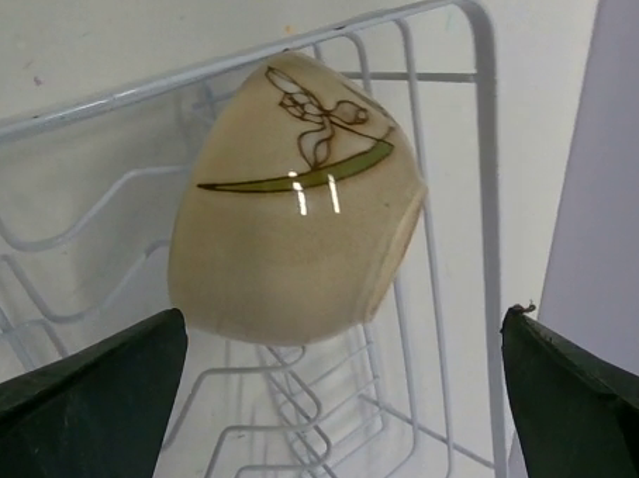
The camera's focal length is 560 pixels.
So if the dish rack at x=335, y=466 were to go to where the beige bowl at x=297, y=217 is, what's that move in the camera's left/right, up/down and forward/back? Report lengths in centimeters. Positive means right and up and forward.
-0.1, 16.7, -23.5

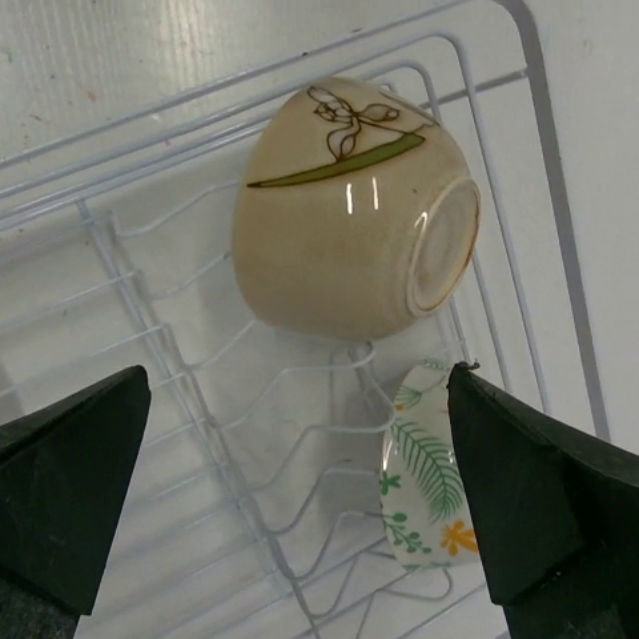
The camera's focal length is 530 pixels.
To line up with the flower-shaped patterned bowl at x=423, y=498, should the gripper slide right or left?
right

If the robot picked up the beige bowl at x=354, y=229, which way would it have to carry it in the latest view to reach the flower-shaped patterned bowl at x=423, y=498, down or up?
down

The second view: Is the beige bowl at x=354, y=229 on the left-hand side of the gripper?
No.

